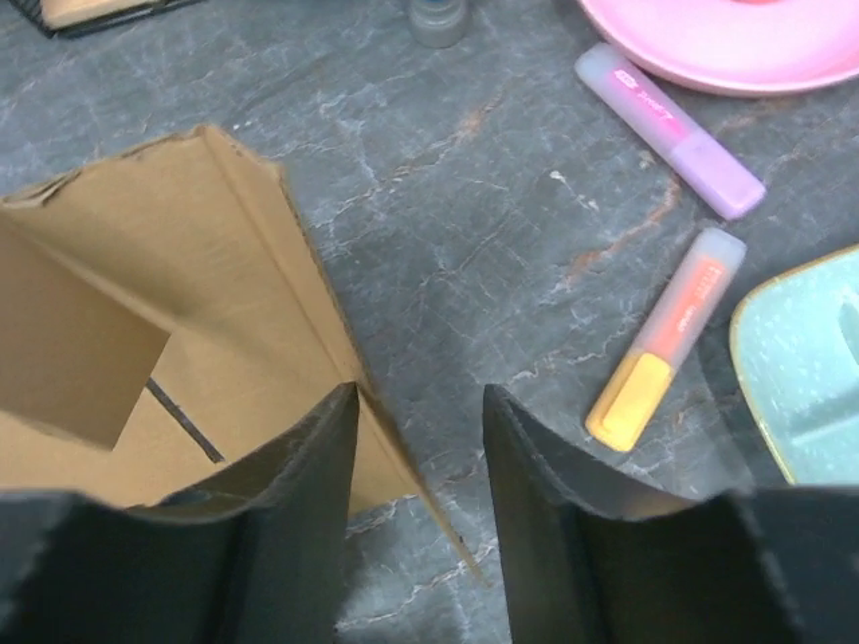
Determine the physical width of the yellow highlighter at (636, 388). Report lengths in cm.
2.3 cm
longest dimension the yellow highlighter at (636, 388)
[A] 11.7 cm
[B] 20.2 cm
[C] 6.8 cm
[A]
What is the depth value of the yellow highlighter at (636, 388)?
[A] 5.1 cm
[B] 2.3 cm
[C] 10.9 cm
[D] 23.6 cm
[D]
